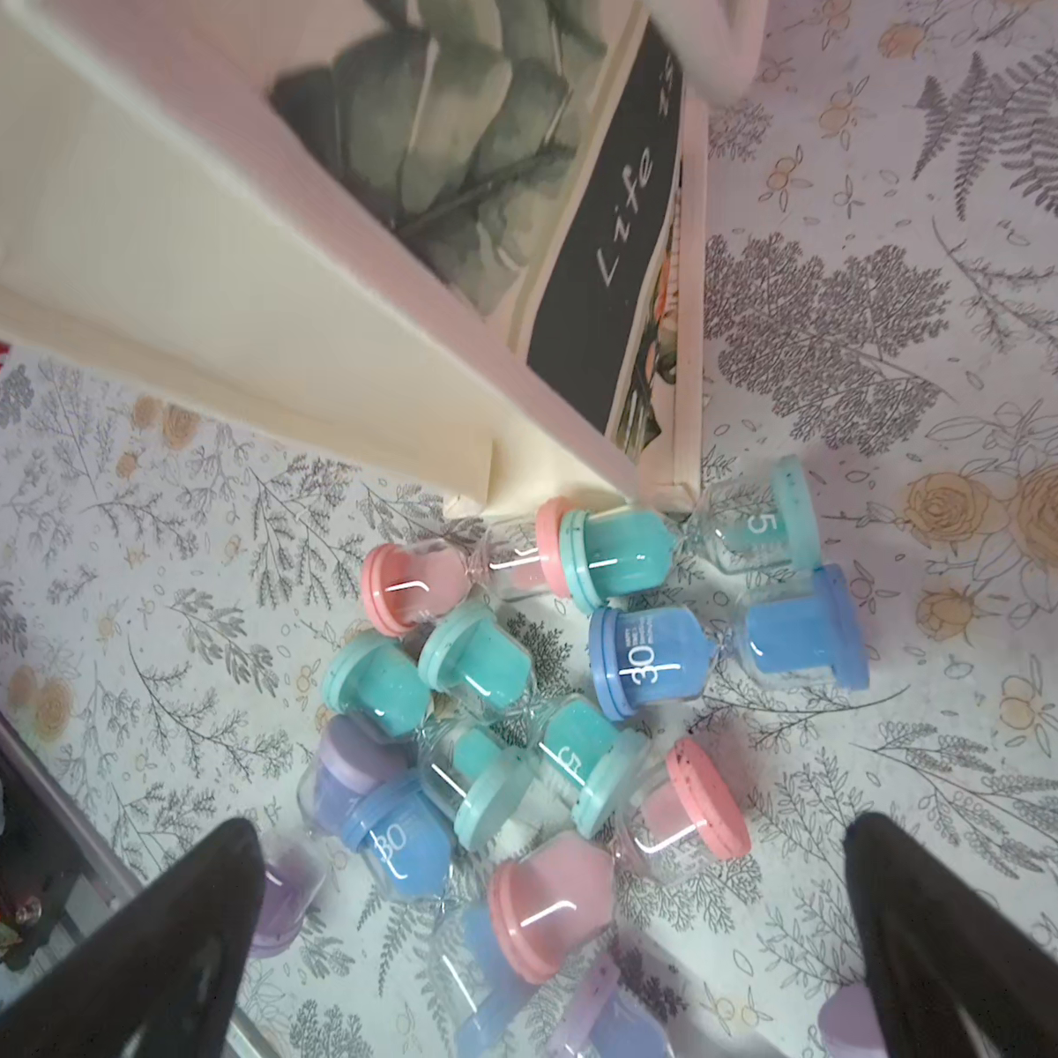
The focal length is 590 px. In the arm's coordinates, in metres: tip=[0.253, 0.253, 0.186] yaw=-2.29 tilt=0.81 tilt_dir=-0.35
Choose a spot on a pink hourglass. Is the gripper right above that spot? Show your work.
Pink hourglass: pixel (548, 905)
Spot straight below the gripper: (682, 770)
Error right in the image ≈ -0.055 m
Error up in the image ≈ -0.050 m
Image right, in the arm's axes = (cos(yaw), sin(yaw)) = (cos(-2.29), sin(-2.29)) = (-0.659, -0.752)
Image up, in the arm's axes = (-sin(yaw), cos(yaw)) = (0.752, -0.659)
Move = error right * image right + error up * image up = -0.055 * (-0.659, -0.752) + (-0.050) * (0.752, -0.659) = (-0.001, 0.074) m
New position = tip + move = (0.253, 0.253) + (-0.001, 0.074) = (0.252, 0.327) m
Length of the move = sqrt((-0.001)^2 + 0.074^2) = 0.074 m
Lined up (within 0.02 m)? 0.074 >= 0.02, so no
